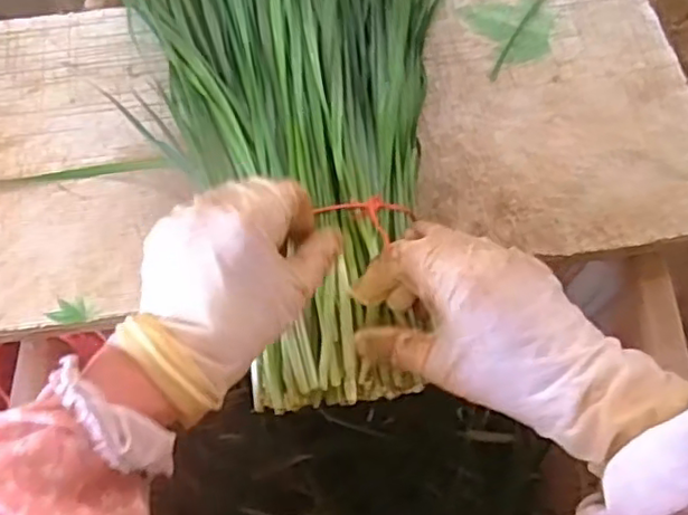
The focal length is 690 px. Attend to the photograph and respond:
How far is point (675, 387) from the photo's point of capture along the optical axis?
33.5 centimetres

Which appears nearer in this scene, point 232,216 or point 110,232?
point 232,216

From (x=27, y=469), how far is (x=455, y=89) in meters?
0.433

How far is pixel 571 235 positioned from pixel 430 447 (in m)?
0.349

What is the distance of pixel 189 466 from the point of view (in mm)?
766

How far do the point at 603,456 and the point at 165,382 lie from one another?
0.671 ft

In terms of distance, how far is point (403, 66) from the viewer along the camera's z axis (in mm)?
510

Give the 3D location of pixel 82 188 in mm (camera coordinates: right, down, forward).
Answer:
(-207, -55, 529)

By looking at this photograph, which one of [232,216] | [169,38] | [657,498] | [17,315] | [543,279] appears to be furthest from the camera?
[169,38]

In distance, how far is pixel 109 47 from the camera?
1.931ft

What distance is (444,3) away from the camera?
61.5 cm

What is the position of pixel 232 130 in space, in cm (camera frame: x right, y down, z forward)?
(-8.1, -9.3, 49.1)

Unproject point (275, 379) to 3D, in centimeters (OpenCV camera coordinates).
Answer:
(-4.1, 7.3, 41.5)

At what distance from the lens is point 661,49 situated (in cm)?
58.9

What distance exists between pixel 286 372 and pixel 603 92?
1.184 feet

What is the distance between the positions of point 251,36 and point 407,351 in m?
0.289

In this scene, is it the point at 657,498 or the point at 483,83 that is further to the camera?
the point at 483,83

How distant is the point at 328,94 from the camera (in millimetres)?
482

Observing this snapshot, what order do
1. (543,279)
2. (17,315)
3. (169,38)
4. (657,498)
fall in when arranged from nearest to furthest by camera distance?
(657,498), (543,279), (17,315), (169,38)

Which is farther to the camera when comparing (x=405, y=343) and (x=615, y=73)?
(x=615, y=73)

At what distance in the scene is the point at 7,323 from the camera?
482 mm

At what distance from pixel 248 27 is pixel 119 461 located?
0.357 m

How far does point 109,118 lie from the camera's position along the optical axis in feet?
1.837
